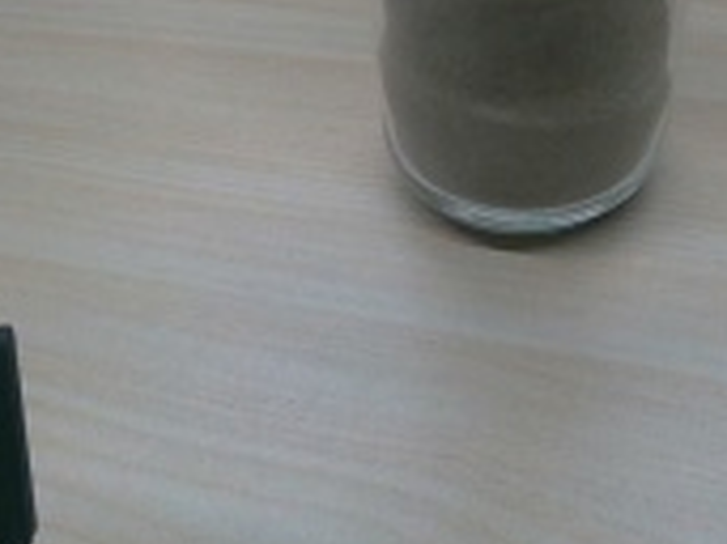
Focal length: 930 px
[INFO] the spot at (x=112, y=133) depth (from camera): 23.0 centimetres
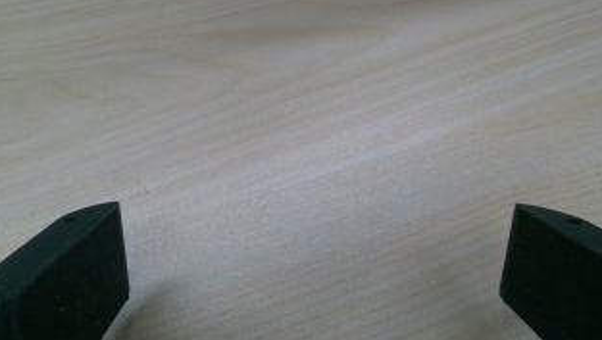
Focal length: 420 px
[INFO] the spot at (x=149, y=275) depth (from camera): 11.7 centimetres
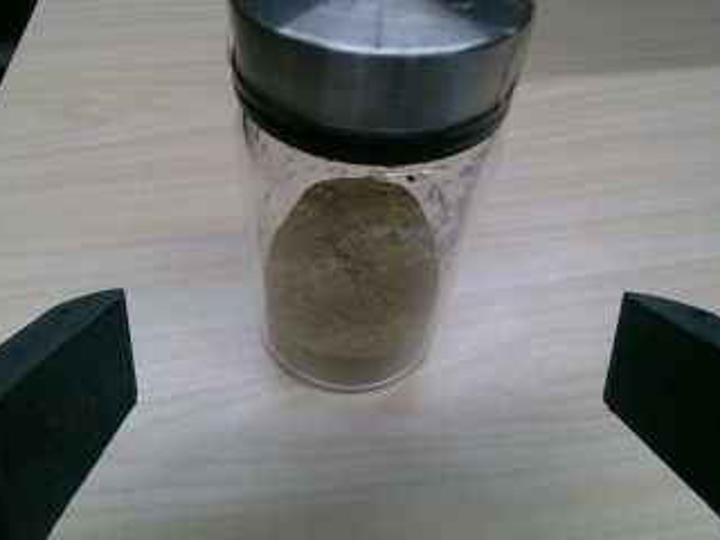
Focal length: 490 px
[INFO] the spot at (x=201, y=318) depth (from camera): 21.2 centimetres
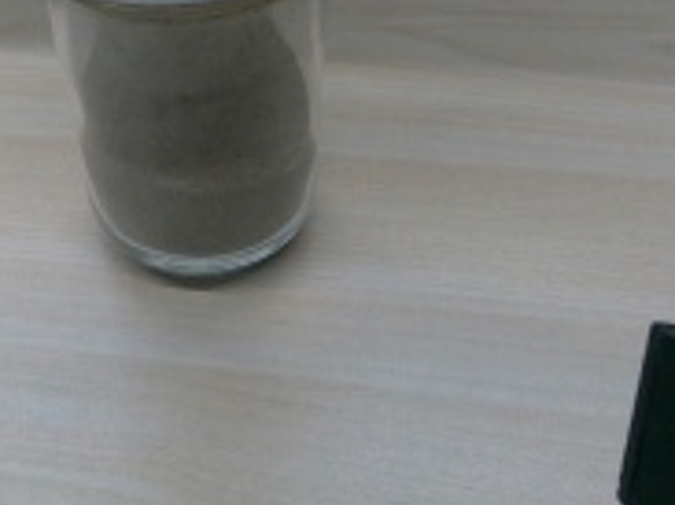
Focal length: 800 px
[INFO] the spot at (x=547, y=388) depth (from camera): 18.8 centimetres
